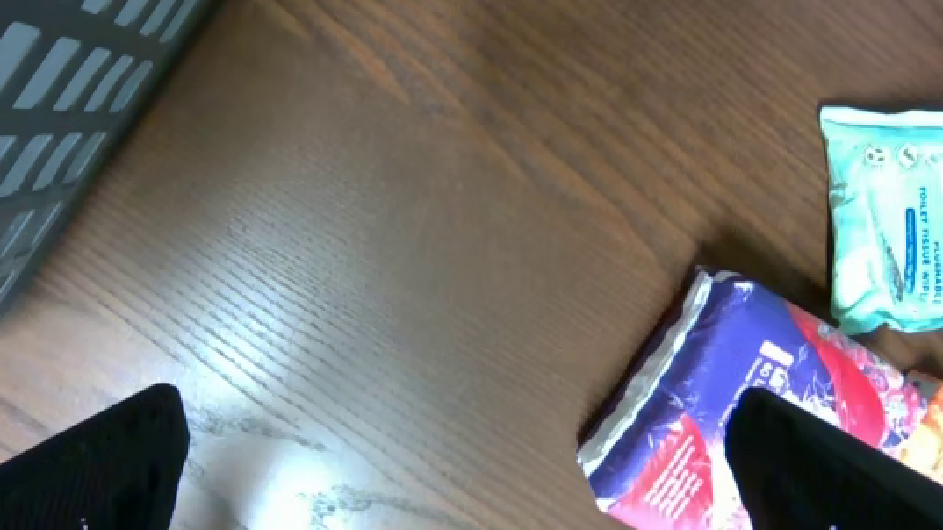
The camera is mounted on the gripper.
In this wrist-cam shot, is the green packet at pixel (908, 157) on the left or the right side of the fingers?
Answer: Right
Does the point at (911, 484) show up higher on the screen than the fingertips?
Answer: No
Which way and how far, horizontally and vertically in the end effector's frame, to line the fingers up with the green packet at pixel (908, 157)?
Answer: Right: 0.235 m, down: 0.028 m
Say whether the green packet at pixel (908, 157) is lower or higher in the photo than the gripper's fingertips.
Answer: Higher
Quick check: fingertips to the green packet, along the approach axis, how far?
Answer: 0.206 m
